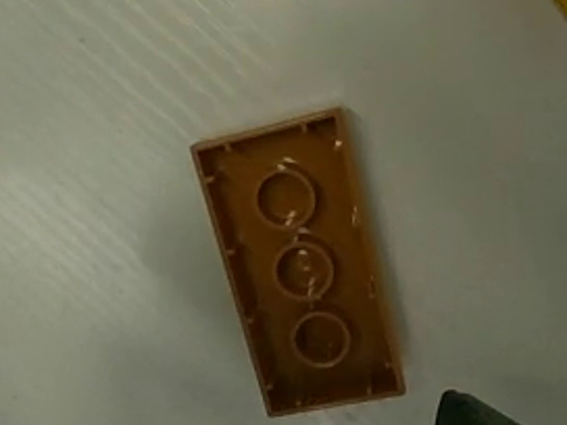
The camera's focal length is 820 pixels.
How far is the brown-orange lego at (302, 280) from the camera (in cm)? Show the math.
Physical size: about 6.3 cm
Opposite edges: (268, 128), (331, 405)
Size in the image = sqrt((331 - 268)^2 + (405 - 128)^2) = 284 px
Depth = focal length * physical size / size in the image = 820 * 6.3 / 284 = 18.2 cm
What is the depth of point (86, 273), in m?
0.19
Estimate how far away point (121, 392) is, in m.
0.20
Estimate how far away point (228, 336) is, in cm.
19.4
